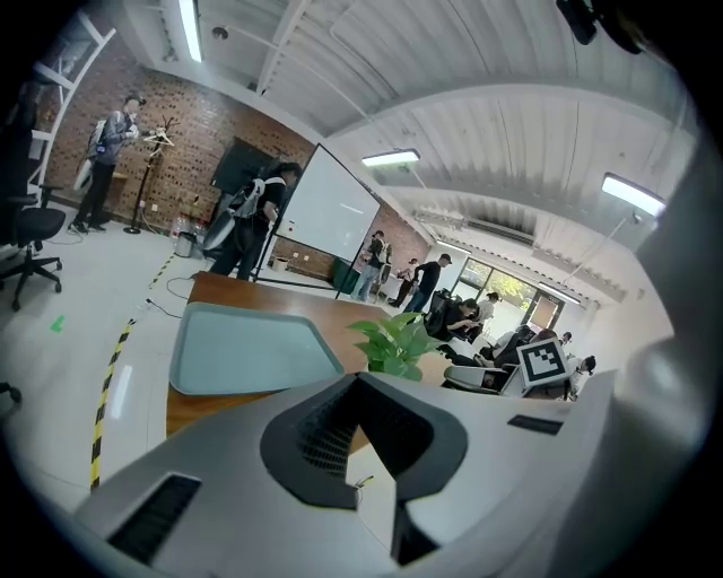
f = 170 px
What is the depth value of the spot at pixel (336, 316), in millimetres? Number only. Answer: 698
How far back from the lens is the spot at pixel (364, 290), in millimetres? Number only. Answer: 3712
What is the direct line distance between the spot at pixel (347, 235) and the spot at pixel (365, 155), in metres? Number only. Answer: 2.286
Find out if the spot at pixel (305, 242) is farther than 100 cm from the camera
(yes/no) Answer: yes
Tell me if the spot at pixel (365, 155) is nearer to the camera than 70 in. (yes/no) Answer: no
